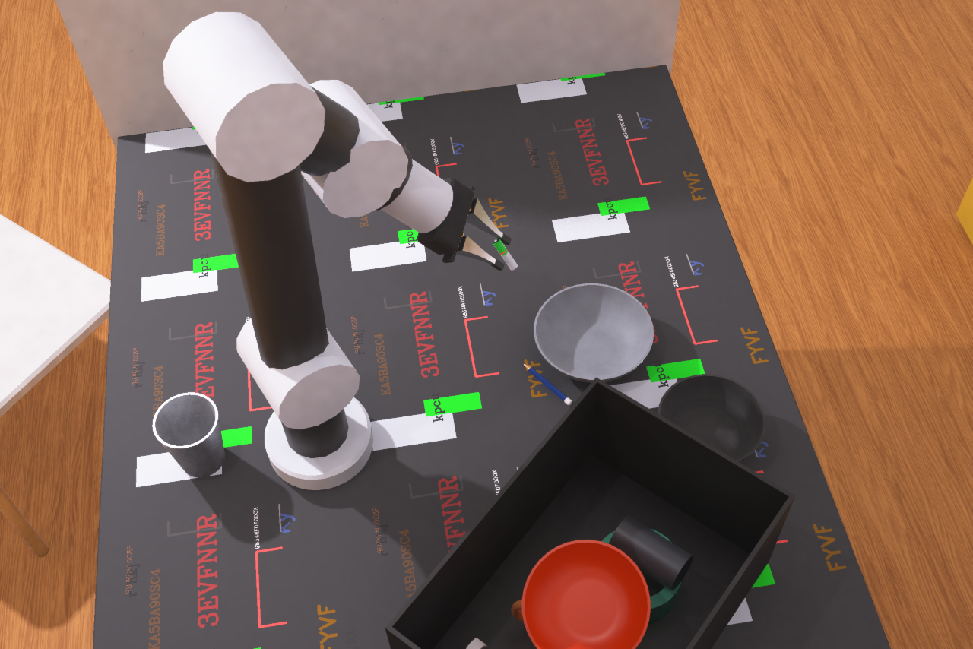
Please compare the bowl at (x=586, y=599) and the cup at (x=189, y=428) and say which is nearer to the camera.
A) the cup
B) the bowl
B
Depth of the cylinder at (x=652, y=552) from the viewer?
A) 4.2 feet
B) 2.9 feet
A
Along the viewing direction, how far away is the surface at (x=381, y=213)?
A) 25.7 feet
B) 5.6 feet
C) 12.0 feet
B
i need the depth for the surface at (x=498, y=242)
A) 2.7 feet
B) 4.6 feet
B
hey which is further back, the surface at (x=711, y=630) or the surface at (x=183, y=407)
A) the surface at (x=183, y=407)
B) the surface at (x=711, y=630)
A
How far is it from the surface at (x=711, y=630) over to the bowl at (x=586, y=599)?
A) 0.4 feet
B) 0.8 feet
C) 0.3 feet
A
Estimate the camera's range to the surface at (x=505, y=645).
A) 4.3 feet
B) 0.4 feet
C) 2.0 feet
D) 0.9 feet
A
